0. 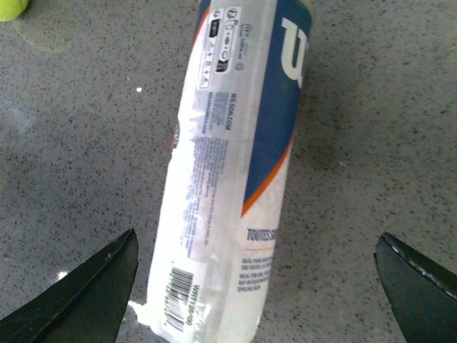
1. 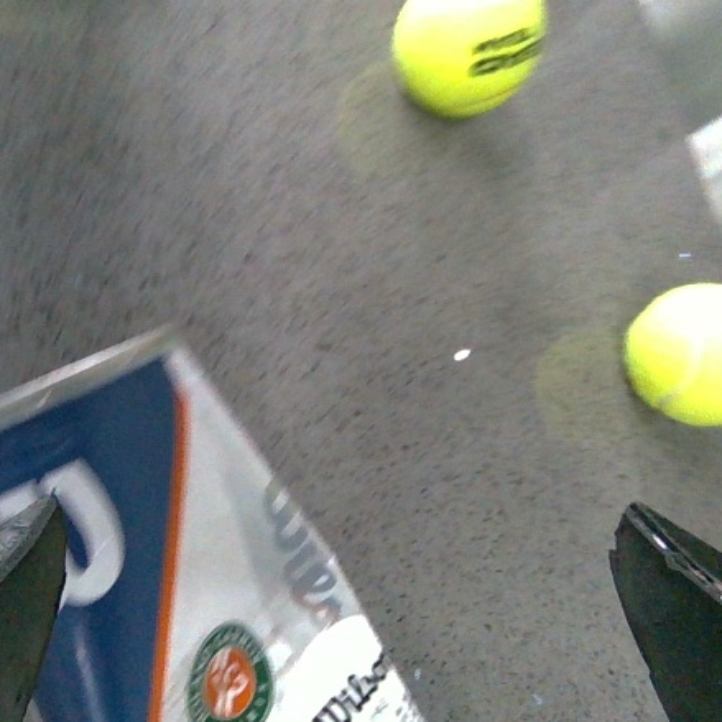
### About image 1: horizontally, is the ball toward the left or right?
right

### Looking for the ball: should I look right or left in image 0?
left

